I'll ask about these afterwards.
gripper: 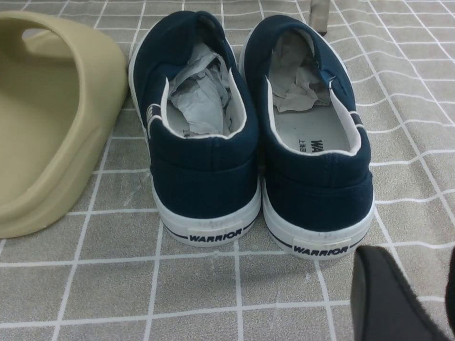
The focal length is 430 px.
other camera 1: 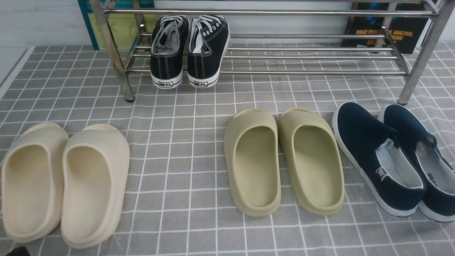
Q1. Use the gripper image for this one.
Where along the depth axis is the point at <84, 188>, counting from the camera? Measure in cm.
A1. 30.6 cm

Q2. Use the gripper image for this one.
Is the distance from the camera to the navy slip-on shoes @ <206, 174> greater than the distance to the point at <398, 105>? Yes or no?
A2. no

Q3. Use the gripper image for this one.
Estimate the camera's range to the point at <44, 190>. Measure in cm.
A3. 26.8 cm

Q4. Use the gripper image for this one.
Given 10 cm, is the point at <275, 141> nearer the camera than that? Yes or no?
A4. no

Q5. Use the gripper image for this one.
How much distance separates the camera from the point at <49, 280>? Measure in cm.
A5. 25.4 cm

